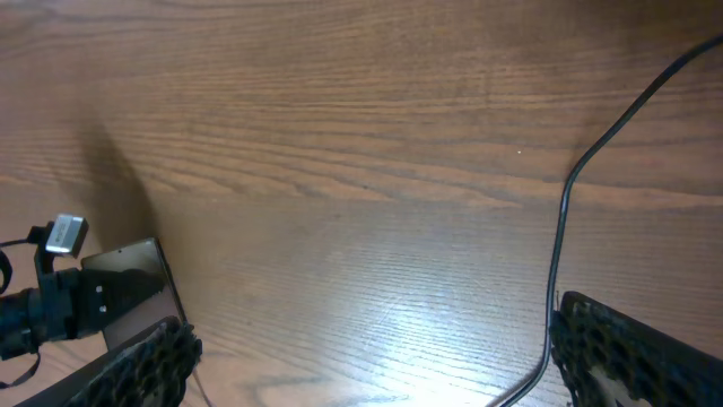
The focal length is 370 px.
<question>Is the gap between the camera and the held phone near (129, 282) smaller than 240 mm? Answer in JSON.</question>
<answer>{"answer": false}</answer>
<question>am i right that pixel (116, 379) is further from camera than pixel (392, 318)
Answer in JSON.</question>
<answer>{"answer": false}</answer>
<question>Is pixel (389, 293) more distant from the camera than 500 mm? Answer in JSON.</question>
<answer>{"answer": false}</answer>
<question>Pixel (64, 328) vs pixel (551, 17): is the first one nearer the camera? Answer in JSON.</question>
<answer>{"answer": false}</answer>
<question>From where the camera stands, is pixel (350, 33) or pixel (715, 258) closer? Answer in JSON.</question>
<answer>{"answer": "pixel (715, 258)"}</answer>
